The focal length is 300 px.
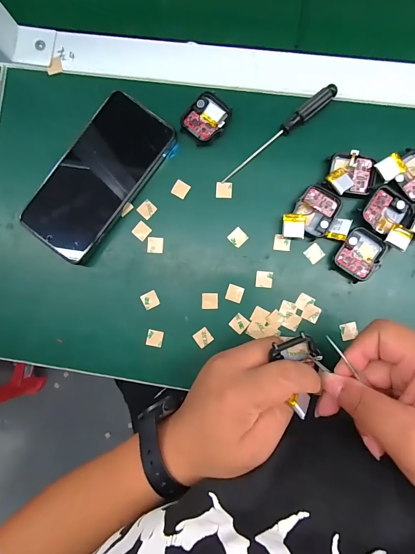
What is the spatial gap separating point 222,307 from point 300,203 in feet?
0.401

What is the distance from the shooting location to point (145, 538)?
0.180 metres

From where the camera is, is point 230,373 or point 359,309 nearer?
point 230,373

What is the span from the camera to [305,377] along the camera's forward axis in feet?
0.669

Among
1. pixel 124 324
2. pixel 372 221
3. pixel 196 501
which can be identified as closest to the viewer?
pixel 196 501

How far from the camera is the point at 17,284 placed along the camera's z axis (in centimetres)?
30.2

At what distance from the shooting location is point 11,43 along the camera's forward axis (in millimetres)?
298

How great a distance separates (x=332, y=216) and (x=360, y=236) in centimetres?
3.2

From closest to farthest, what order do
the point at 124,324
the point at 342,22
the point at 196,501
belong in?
the point at 196,501, the point at 124,324, the point at 342,22

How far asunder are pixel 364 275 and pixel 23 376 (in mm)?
995

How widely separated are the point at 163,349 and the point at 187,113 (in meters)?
0.231

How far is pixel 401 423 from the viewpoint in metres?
0.179

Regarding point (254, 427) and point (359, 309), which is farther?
point (359, 309)

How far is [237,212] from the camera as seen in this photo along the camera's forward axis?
0.289 metres

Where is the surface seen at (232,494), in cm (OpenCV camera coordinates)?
(1.8, 15.7, 21.5)

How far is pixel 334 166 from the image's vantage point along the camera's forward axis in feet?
0.913

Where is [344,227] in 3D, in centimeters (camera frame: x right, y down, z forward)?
(12.7, -4.6, 27.3)

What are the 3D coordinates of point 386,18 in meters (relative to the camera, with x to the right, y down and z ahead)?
(0.412, -0.593, 0.681)

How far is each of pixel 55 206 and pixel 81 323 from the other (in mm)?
117

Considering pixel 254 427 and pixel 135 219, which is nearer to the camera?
pixel 254 427

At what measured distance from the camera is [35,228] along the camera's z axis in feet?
0.936

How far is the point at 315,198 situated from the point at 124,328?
0.223 meters

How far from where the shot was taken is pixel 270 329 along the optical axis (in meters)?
0.284
